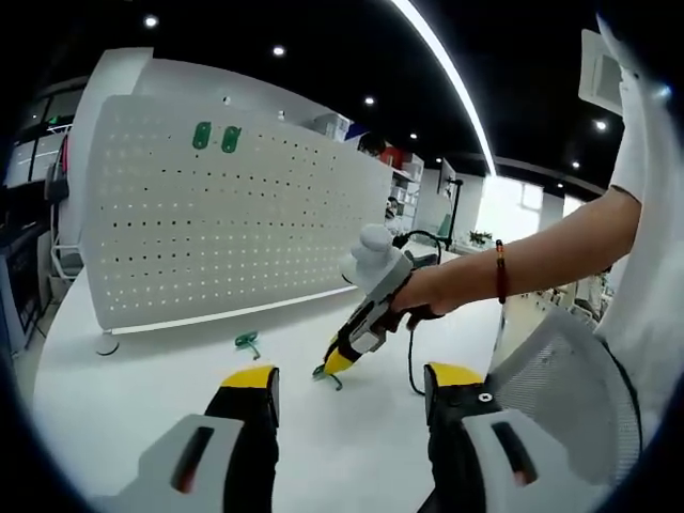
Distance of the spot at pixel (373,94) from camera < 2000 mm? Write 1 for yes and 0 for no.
0
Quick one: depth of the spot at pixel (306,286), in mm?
517 mm.
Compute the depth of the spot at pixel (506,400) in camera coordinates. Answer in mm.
243 mm.
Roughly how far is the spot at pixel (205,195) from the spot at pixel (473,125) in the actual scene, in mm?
3557 mm.
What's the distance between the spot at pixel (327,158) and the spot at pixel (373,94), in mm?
3449 mm.
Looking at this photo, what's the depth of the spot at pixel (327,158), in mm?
447 mm.
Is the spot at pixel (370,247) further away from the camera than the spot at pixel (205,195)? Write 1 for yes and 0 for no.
0
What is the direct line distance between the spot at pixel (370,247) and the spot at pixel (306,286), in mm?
313 mm.
